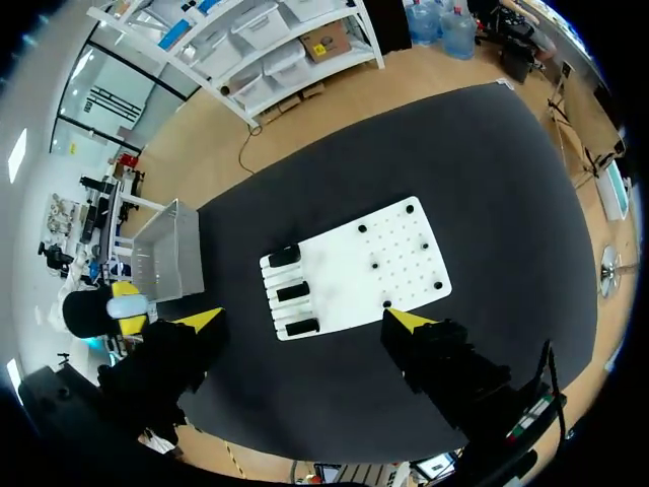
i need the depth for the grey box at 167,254 Approximately 56.9 centimetres
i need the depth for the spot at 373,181 Approximately 34.0 centimetres
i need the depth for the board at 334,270 Approximately 33.4 centimetres
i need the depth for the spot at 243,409 Approximately 35.9 centimetres
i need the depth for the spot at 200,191 Approximately 177.0 centimetres
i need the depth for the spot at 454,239 Approximately 27.0 centimetres
